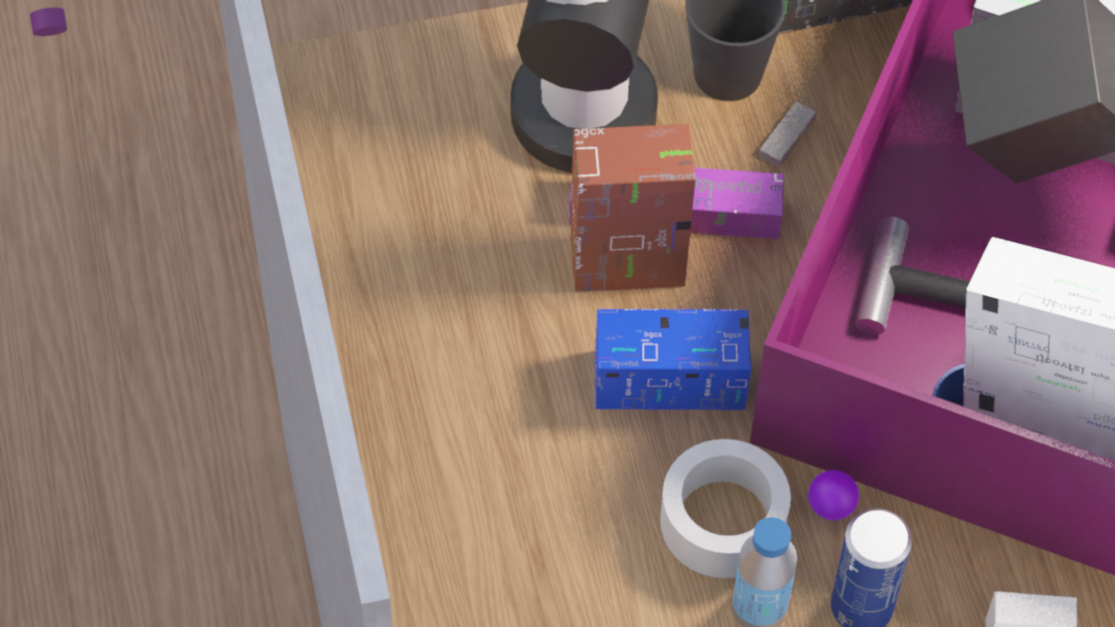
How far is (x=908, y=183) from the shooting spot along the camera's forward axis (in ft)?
8.52

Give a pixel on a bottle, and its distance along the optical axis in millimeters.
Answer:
(765, 576), 2281 millimeters

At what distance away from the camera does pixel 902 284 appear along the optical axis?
2.52 metres

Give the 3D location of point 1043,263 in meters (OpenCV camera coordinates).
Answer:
(0.388, -0.040, 2.272)

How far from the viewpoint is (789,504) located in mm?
2377

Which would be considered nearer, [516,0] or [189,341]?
[189,341]

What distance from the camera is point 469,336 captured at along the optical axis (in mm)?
2512

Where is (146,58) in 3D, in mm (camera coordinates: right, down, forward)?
(-526, -326, 3635)

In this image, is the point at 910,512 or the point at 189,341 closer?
the point at 910,512

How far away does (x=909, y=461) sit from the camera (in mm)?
2378

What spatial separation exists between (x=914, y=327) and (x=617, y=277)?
0.27 m

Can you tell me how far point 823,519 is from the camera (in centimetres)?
242.4

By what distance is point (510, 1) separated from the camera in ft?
12.10

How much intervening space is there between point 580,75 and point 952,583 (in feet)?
1.78

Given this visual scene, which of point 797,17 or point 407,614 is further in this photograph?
point 797,17

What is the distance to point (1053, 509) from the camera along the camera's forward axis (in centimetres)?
234.9

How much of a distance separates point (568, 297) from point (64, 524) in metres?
0.99

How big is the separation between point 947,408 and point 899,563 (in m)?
0.13
